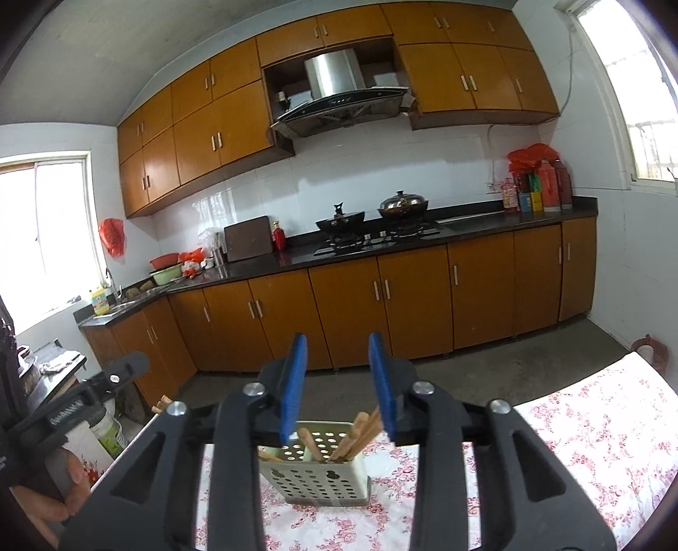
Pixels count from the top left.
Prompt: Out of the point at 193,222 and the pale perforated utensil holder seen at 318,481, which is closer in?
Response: the pale perforated utensil holder seen at 318,481

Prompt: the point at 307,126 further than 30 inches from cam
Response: Yes

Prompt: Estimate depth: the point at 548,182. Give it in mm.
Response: About 1195 millimetres from the camera.

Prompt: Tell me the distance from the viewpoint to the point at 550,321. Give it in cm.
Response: 127.1 centimetres or so.

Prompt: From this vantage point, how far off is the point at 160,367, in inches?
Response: Its depth is about 56.2 inches.

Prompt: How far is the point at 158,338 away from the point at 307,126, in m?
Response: I get 1.775 metres.

